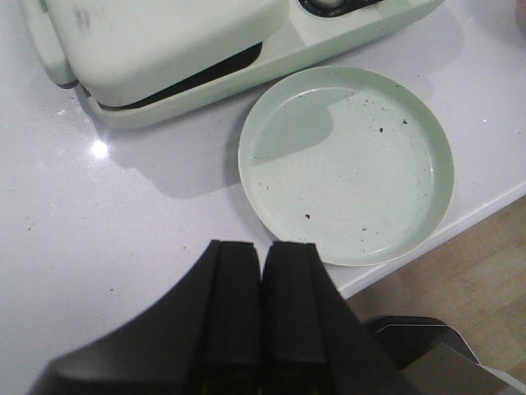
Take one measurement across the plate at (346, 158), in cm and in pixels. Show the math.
Real size ~ 18.7 cm
Opposite edges: (248, 115), (444, 213)
Size in the image = sqrt((444 - 248)**2 + (213 - 115)**2) = 219 px
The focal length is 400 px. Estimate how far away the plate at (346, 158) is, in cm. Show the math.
Distance from the camera = focal length * real size / size in the image = 400 * 18.7 / 219 = 34.2 cm
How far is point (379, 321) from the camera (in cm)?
103.0
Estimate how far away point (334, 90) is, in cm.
39.5
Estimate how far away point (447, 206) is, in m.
0.34
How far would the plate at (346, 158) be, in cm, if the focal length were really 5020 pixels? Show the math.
Distance from the camera = focal length * real size / size in the image = 5020 * 18.7 / 219 = 428.6 cm
